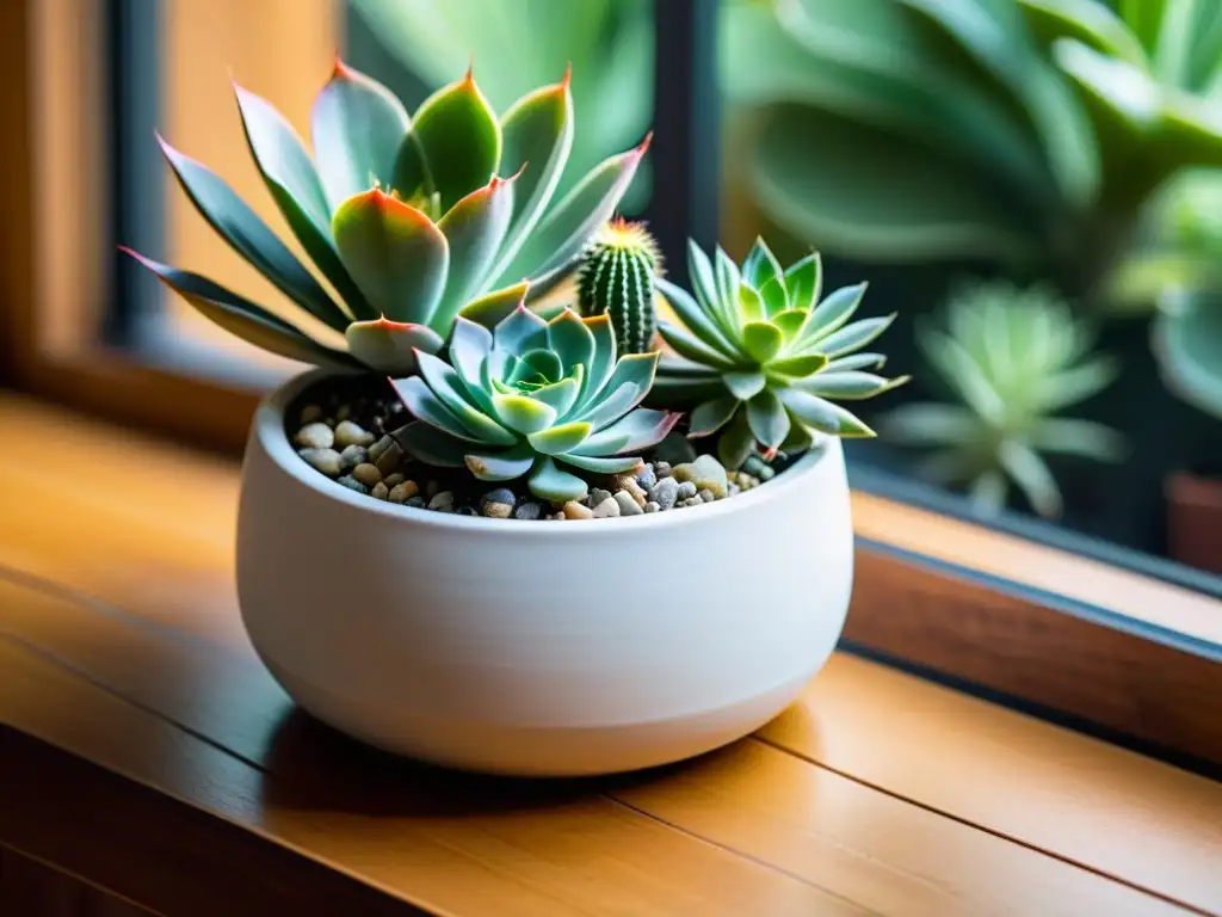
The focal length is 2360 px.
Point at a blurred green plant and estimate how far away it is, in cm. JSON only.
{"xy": [1006, 395], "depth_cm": 119.6}
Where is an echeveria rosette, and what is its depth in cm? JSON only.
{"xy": [397, 216], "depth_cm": 64.3}
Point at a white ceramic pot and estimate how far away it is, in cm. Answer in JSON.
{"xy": [541, 613], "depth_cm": 62.8}
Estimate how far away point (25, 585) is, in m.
0.827
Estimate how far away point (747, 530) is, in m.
0.644
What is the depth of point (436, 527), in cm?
62.7
